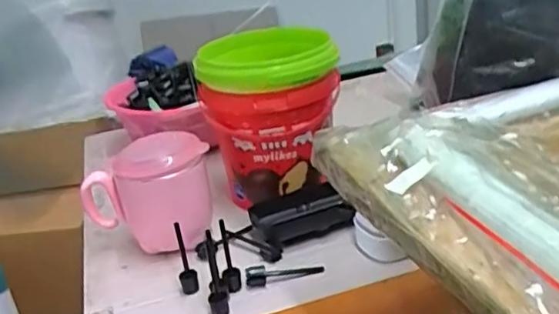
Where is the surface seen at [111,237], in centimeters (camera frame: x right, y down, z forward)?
(-16.0, 7.6, 56.5)

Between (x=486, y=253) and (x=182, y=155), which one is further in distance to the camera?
(x=182, y=155)

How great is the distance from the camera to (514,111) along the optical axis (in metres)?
0.35

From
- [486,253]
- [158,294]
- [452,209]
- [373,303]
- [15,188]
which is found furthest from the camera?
[15,188]

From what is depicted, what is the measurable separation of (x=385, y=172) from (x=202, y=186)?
27.0 cm

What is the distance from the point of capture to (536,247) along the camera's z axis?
21.7 cm

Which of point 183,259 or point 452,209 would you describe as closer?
point 452,209

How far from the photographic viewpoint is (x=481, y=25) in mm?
431

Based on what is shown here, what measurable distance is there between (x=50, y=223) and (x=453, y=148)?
4.664 feet

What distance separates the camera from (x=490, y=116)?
13.34 inches

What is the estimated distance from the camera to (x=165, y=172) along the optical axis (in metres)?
0.49

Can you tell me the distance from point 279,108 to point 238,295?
0.16 metres

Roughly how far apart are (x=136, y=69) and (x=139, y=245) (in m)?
0.38

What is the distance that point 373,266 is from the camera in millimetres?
491

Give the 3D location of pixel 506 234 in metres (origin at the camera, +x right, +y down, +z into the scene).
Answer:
(0.089, 0.030, 0.233)

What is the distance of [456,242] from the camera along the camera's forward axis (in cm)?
25.0

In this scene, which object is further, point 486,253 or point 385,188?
point 385,188

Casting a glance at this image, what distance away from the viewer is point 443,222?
264 mm

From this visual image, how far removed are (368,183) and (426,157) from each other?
32 mm

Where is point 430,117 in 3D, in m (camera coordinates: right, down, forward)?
(0.085, -0.022, 0.336)

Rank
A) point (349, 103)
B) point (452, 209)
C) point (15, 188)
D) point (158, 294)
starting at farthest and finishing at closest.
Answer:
point (15, 188) → point (349, 103) → point (158, 294) → point (452, 209)

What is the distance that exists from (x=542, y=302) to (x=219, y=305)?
28.5 cm

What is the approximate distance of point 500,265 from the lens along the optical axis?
22.6 centimetres
